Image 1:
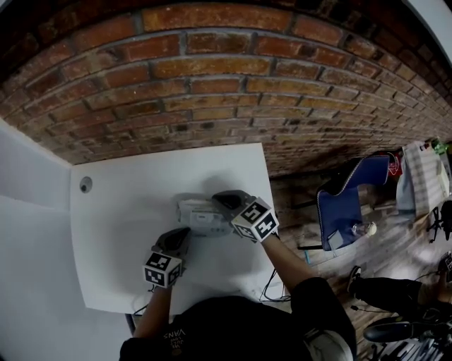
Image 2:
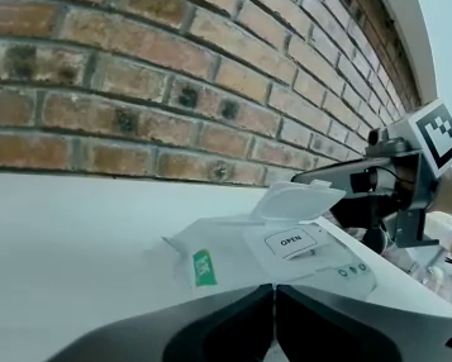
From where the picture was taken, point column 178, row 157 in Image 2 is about 13.7in away.
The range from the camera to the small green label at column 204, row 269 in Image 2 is 5.4in.
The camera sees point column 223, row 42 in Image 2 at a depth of 11.7in.
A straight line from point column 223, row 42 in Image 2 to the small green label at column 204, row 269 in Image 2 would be 13.5in long.
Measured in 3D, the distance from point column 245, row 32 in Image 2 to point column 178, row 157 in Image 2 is 10.2in.
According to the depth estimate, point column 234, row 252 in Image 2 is 5.6in from the camera.
